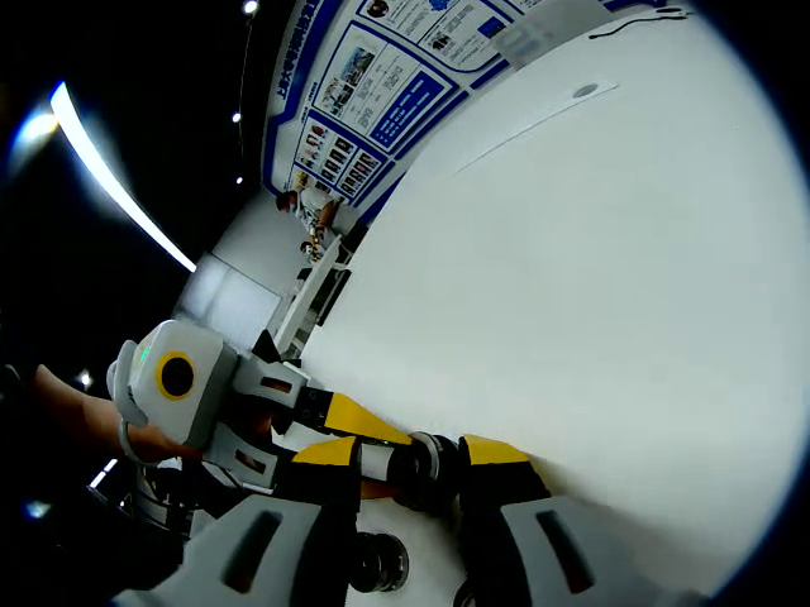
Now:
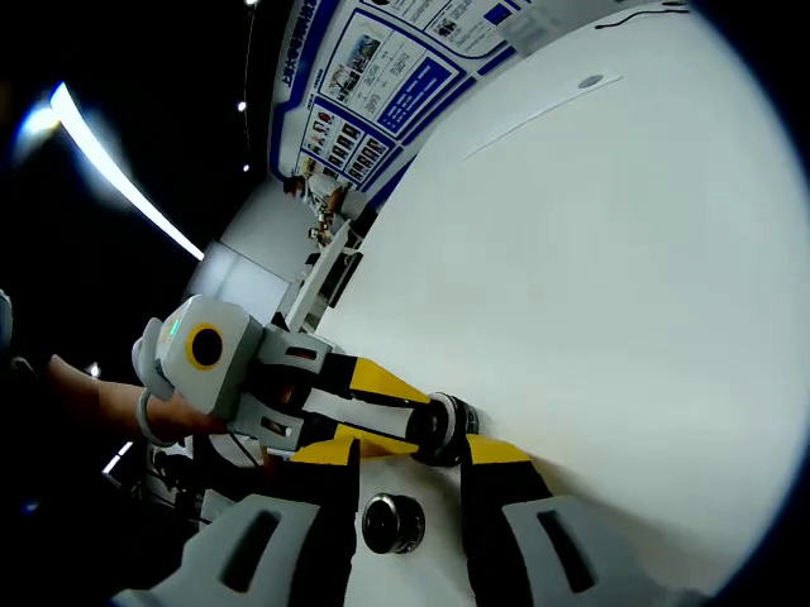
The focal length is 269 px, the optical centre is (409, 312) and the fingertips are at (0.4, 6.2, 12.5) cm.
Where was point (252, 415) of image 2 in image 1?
[227, 447]
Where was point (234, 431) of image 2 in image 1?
[210, 462]
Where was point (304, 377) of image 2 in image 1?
[279, 410]
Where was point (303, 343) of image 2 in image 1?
[278, 374]
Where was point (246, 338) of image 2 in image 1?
[219, 366]
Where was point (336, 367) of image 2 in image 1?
[311, 401]
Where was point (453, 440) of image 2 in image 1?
[438, 481]
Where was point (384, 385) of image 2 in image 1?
[361, 423]
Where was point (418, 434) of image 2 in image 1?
[399, 477]
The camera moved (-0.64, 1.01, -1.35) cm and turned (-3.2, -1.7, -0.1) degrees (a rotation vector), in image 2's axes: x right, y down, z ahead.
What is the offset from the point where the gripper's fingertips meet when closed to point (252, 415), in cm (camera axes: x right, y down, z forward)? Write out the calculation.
In image 1: (227, 447)
Lens distortion: too large to triangulate
Estimated depth ≈ 14.4 cm
Right of the camera ≈ -10.3 cm
Down from the camera ≈ 6.7 cm
Offset = (right, down, depth) - fingertips = (-10.3, 6.7, 14.4) - (0.4, 6.2, 12.5) = (-10.7, 0.5, 1.9) cm
Between the fingers? no
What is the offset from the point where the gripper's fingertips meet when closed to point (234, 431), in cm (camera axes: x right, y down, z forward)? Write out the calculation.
In image 1: (210, 462)
Lens distortion: too large to triangulate
Estimated depth ≈ 14.0 cm
Right of the camera ≈ -11.8 cm
Down from the camera ≈ 8.0 cm
Offset = (right, down, depth) - fingertips = (-11.8, 8.0, 14.0) - (0.4, 6.2, 12.5) = (-12.2, 1.8, 1.5) cm
Between the fingers? no
